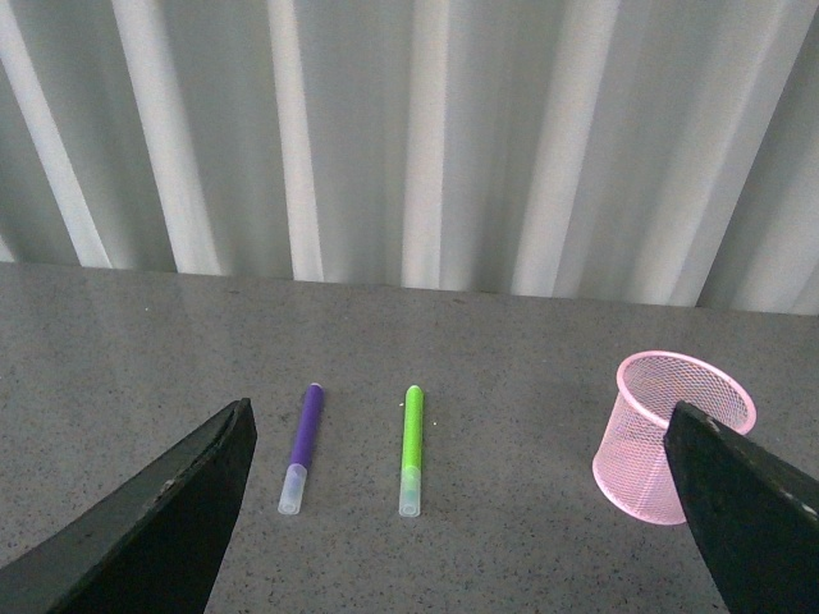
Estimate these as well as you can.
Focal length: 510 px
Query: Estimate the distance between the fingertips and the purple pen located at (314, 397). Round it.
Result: Approximately 38 cm.
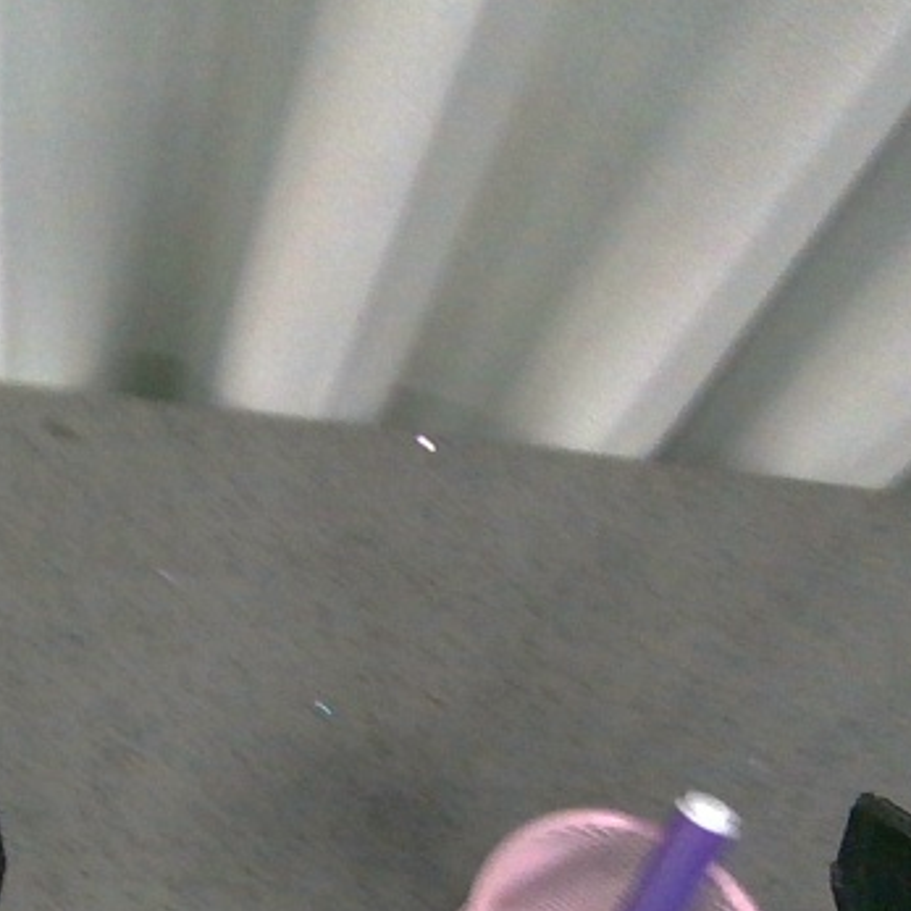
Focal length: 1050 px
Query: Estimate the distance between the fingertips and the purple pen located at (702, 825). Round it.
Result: Approximately 18 cm.
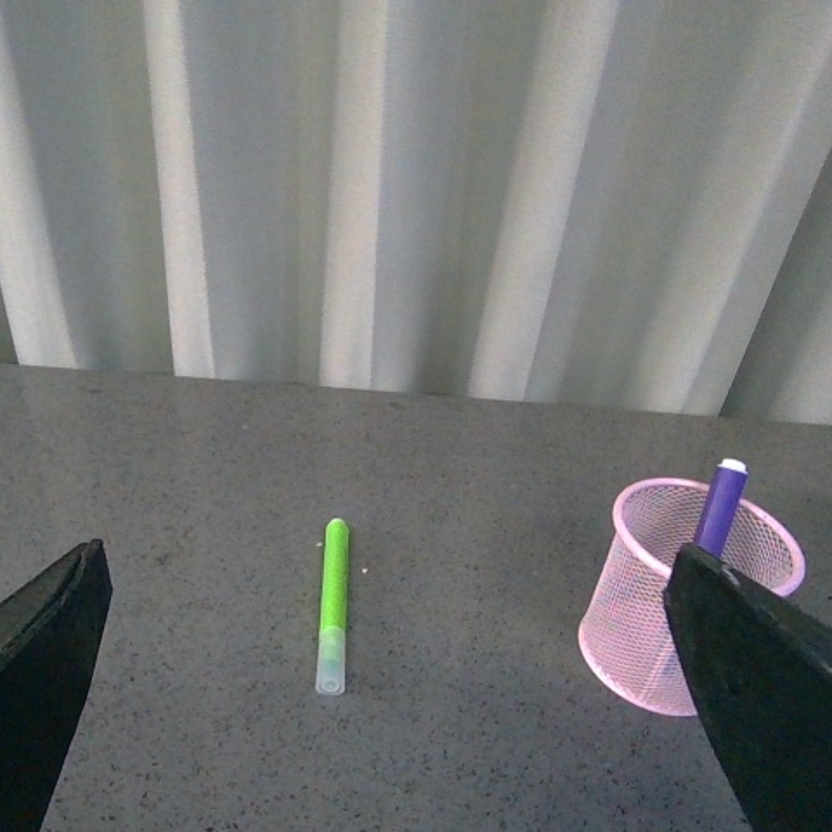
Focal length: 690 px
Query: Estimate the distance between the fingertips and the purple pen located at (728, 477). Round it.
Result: Approximately 34 cm.
